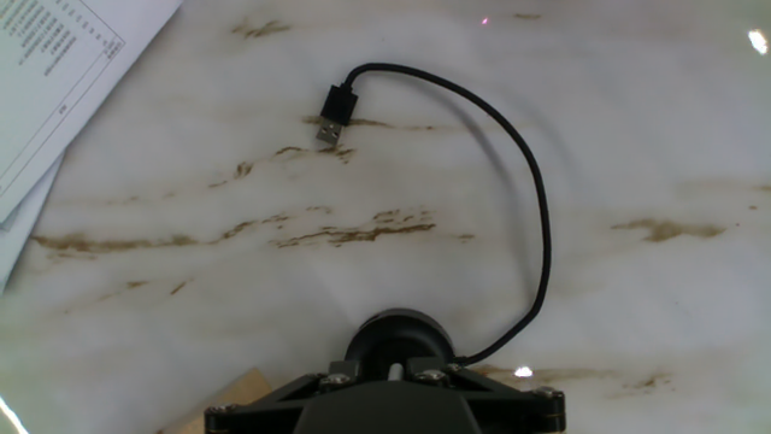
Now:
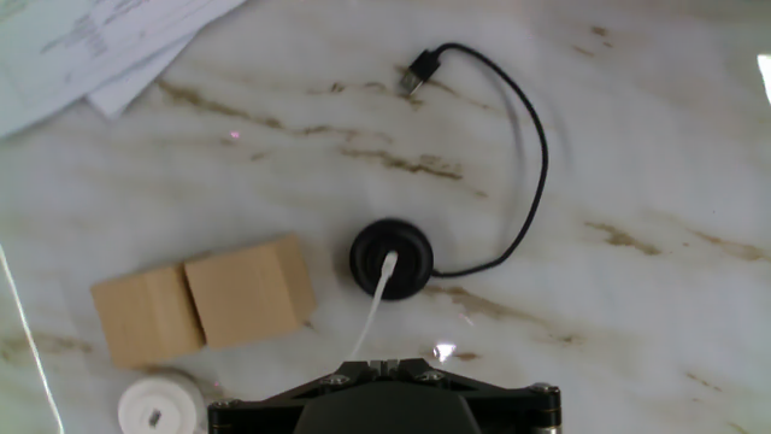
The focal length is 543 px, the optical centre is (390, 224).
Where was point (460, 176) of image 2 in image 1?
[432, 224]
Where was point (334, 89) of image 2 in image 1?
[240, 173]
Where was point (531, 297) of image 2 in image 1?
[581, 344]
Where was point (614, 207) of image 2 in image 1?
[645, 194]
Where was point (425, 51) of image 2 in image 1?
[334, 87]
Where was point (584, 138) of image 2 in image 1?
[572, 121]
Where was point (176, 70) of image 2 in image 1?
[50, 216]
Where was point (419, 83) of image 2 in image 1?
[341, 129]
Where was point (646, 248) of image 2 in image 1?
[703, 231]
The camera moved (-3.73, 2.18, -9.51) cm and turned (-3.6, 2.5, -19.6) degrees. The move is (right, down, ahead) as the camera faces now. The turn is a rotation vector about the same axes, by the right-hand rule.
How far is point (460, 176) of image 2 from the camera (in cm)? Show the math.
Match in image 1: (432, 224)
Lens distortion: small
Without the rotation = (432, 224) rotated by (3.6, -2.5, 19.6) degrees = (412, 201)
Parallax in x = 412 - 460 = -48 px
Pixels from centre = 412 - 390 = 22 px
Depth = (focal length * move right - pixels from centre * move ahead) / parallax = (543 * (-3.73) - 22 * (-9.51)) / (-48) = (-2025.39 - (-209.22)) / (-48) = -1816.17 / (-48) = 37.8 cm
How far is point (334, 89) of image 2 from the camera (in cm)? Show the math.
Match in image 1: (240, 173)
Lens distortion: small
Without the rotation = (240, 173) rotated by (3.6, -2.5, 19.6) degrees = (245, 85)
Parallax in x = 245 - 334 = -89 px
Pixels from centre = 245 - 390 = -145 px
Depth = (focal length * move right - pixels from centre * move ahead) / parallax = (543 * (-3.73) - (-145) * (-9.51)) / (-89) = (-2025.39 - 1378.95) / (-89) = -3404.34 / (-89) = 38.3 cm
